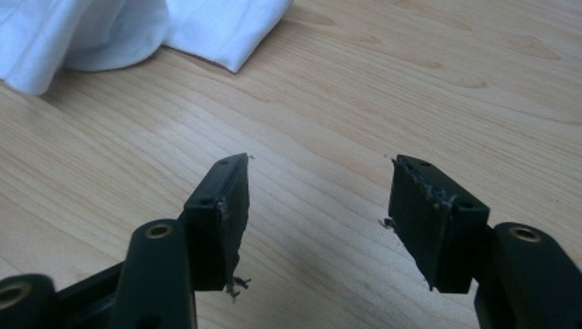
### How far are the point at (x=472, y=222) and the point at (x=188, y=213) from each other in mm? Leave out the unit.
65

### How far are the point at (x=236, y=217) and the point at (x=129, y=311) from each other in mm? Leave out the unit.
39

### How far are the point at (x=76, y=32) and the point at (x=205, y=296) from each other in mm? Leave out the unit.
164

### Find the distance between the point at (x=188, y=213) and the camera. Use mm. Leave out the unit.
69

### Which of these two is further from the camera: the point at (x=472, y=222), the point at (x=76, y=32)?
point at (x=76, y=32)

### What is the distance between the camera and the point at (x=205, y=296) in mm? Leave out the unit.
128

### Estimate the distance from the camera to the point at (x=142, y=47). Use mm. Leave out the unit.
199

### What's the depth to the point at (x=129, y=311) in mm? Leave out the unit.
49

